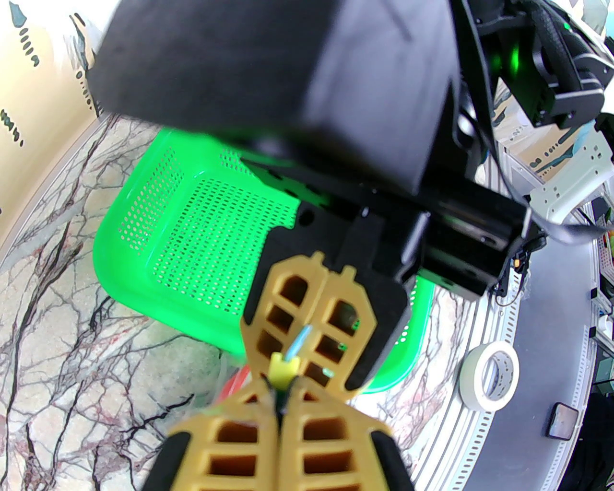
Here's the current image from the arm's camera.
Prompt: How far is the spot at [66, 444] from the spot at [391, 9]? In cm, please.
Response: From the spot at [66, 444] to the spot at [391, 9] it is 49.5 cm.

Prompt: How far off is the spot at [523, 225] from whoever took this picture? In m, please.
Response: The depth of the spot at [523, 225] is 0.070 m.

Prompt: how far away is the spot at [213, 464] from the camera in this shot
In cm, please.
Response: The spot at [213, 464] is at a depth of 5.9 cm.

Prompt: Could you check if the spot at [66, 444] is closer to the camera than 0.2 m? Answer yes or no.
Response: no

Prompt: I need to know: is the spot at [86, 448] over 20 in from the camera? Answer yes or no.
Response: no

